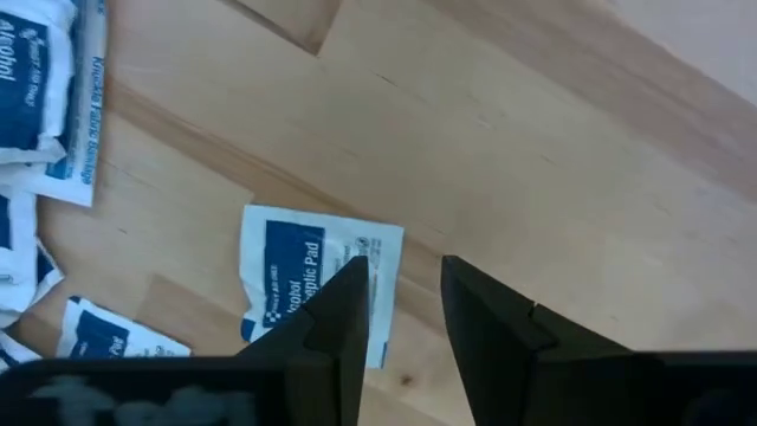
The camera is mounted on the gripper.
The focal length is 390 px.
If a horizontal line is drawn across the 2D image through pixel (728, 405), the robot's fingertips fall above it.
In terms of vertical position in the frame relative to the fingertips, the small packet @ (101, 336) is further down.
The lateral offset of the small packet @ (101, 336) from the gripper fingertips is 0.110m to the left.
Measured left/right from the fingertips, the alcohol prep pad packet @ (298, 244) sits 0.035m to the left.
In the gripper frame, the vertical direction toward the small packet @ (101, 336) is down.
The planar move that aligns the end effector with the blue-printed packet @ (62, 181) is 0.107m to the left and 0.023m up.
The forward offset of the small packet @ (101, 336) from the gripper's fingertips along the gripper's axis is 0.018m.
